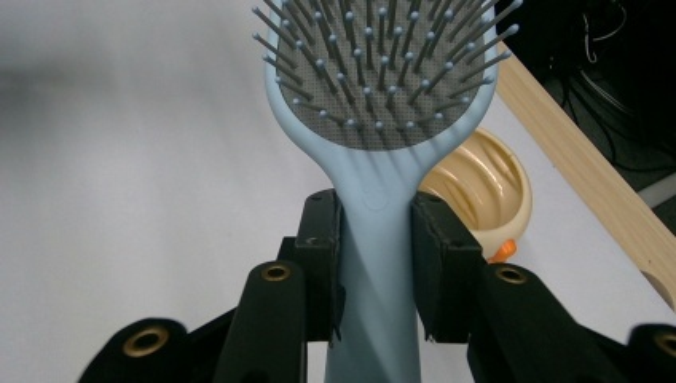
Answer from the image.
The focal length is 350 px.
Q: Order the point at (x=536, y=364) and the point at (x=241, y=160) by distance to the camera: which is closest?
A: The point at (x=536, y=364).
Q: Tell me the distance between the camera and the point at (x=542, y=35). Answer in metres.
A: ~1.24 m.
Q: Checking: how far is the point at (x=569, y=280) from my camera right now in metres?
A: ~0.30 m.
